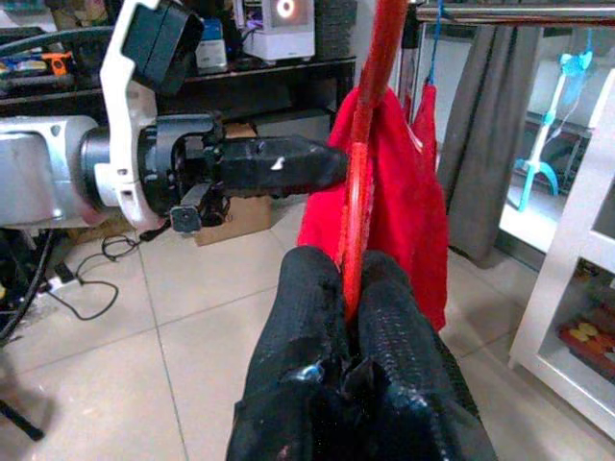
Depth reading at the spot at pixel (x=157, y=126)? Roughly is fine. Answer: About 195 mm
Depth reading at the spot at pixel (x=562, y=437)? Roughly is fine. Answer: About 873 mm
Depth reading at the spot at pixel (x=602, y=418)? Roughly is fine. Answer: About 843 mm
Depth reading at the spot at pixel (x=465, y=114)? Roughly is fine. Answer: About 1176 mm
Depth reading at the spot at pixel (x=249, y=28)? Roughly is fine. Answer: About 1346 mm
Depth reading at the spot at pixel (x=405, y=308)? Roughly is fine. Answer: About 69 mm
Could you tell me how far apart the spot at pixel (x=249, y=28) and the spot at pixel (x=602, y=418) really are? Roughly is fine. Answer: About 1487 mm
